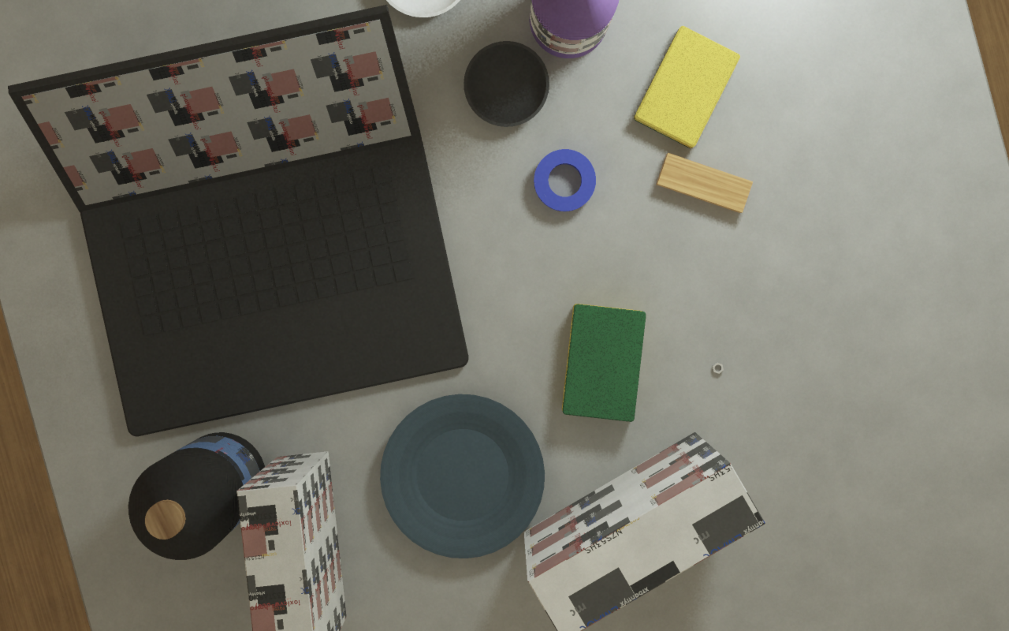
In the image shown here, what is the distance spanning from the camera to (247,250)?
1825mm

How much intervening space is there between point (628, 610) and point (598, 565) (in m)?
0.305

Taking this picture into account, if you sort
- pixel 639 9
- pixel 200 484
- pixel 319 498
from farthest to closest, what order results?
pixel 639 9, pixel 319 498, pixel 200 484

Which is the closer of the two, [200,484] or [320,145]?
[200,484]

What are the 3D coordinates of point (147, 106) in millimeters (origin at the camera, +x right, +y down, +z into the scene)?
(-318, -186, 1696)

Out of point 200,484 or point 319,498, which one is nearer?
point 200,484

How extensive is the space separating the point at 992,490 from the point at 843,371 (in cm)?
18.5

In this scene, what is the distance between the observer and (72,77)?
1.642m

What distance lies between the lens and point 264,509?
156.2 cm

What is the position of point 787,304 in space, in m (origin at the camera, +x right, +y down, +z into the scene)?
(0.273, -0.010, 1.839)

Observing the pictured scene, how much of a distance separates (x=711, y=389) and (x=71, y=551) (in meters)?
0.639

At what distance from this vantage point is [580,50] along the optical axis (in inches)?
69.59

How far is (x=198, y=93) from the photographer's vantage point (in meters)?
1.692

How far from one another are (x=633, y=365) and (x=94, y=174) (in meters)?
0.536

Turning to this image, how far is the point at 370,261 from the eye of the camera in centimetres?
182.5

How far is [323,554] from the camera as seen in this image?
1704 millimetres

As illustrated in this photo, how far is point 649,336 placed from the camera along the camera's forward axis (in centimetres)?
183.9
